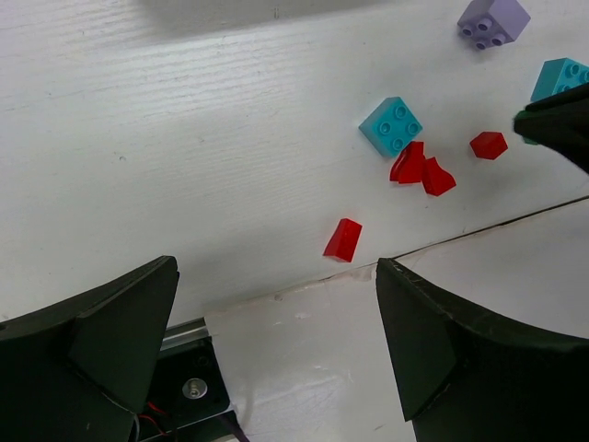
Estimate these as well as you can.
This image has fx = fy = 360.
**Question:** If this photo were rotated 180 degrees, which would then sit nearer the bottom edge, the purple lego at (491,22) or the light blue lego at (391,126)? Return JSON.
**Answer:** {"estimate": "the purple lego"}

**Question:** Suppose the image were accidentally flipped horizontally. Would the light blue lego at (391,126) then show up to the left or right of the purple lego at (491,22)? Return JSON.
**Answer:** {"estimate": "right"}

**Question:** Which side of the red lego at (340,249), right or left from the camera's view, is farther from the purple lego at (491,22) for a hand to reach in? Return JSON.
**Answer:** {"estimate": "left"}

